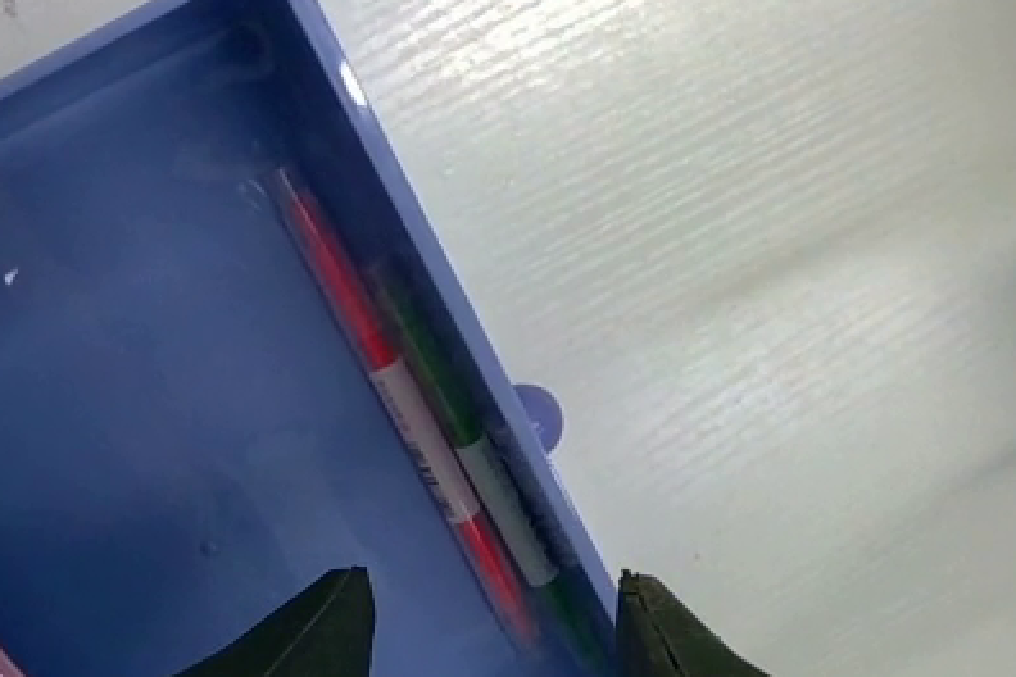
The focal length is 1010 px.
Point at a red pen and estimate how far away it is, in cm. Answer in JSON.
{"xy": [319, 244], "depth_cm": 24.7}
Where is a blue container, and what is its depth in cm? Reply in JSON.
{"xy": [44, 314], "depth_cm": 23.9}
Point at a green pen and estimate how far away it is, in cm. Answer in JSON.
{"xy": [455, 411], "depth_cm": 26.5}
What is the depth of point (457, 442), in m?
0.268
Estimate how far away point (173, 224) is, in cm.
24.0
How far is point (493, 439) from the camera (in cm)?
26.5
